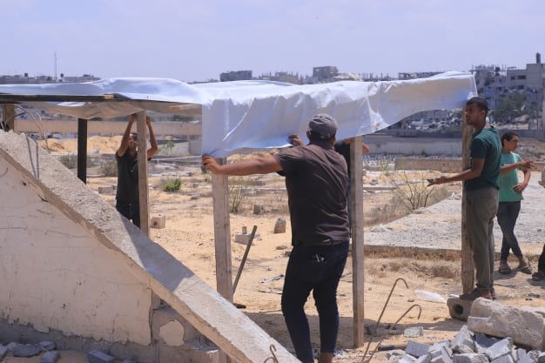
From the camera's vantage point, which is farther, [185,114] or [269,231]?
[269,231]

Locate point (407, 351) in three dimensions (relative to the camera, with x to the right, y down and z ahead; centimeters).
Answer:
(94, 119, 560)

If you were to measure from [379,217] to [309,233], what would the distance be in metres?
10.5

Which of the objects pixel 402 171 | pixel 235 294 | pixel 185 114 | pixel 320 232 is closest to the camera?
pixel 320 232

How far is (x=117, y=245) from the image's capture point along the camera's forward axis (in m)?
5.45

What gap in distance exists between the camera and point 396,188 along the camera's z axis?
2105 cm

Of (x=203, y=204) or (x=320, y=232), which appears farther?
(x=203, y=204)

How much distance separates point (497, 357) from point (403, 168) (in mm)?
26190

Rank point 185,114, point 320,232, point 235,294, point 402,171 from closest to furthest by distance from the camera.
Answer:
point 320,232
point 185,114
point 235,294
point 402,171

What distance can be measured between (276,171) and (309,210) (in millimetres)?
351

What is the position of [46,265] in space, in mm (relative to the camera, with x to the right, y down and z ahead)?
(-1657, 619, 5881)

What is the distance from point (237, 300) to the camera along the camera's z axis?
851cm

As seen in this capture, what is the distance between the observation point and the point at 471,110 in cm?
718

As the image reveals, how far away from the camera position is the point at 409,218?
13.9 m

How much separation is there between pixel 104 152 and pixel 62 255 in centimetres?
4042

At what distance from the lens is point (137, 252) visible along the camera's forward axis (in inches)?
215

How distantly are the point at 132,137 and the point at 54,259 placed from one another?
2842mm

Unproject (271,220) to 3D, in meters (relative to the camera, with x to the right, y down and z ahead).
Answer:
(-0.03, 0.77, 15.72)

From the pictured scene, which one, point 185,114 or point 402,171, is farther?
point 402,171

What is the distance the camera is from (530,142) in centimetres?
5375

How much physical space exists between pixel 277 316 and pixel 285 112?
2.34 meters

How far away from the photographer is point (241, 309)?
8.04 metres

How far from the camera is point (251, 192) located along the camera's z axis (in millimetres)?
22754
